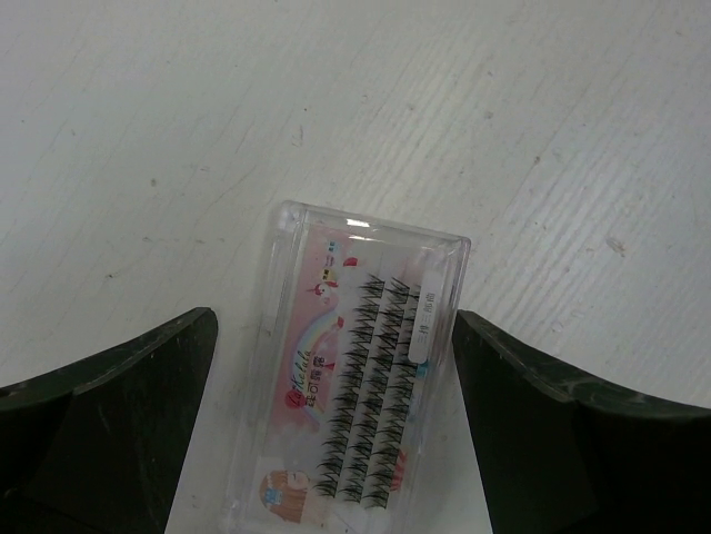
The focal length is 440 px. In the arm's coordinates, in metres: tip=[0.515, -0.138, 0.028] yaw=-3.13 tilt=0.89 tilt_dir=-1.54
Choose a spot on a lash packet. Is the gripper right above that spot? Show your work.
Lash packet: at (349, 361)
Going straight down, the gripper lands at: (332, 318)
Offset right in the picture ≈ 0.006 m
Offset up in the picture ≈ -0.016 m
Picture right, in the arm's axes = (cos(yaw), sin(yaw)) = (cos(-3.13), sin(-3.13)) = (-1.000, -0.012)
Picture up, in the arm's axes = (-sin(yaw), cos(yaw)) = (0.012, -1.000)
Move = offset right * picture right + offset up * picture up = 0.006 * (-1.000, -0.012) + (-0.016) * (0.012, -1.000) = (-0.006, 0.016) m
Goal = tip + move = (0.515, -0.138) + (-0.006, 0.016) = (0.509, -0.122) m
Length of the move = sqrt((-0.006)^2 + 0.016^2) = 0.017 m
Lined up (within 0.02 m)? 0.017 < 0.02, so yes
